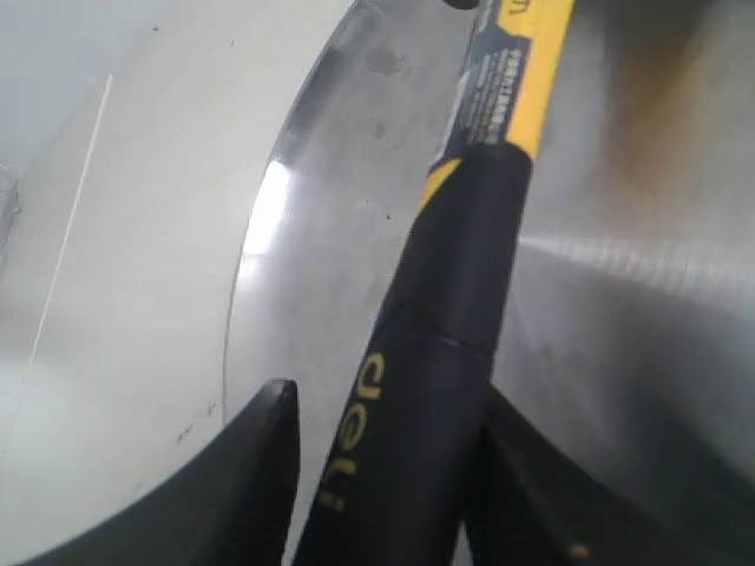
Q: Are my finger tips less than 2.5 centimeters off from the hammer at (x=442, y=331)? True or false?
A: False.
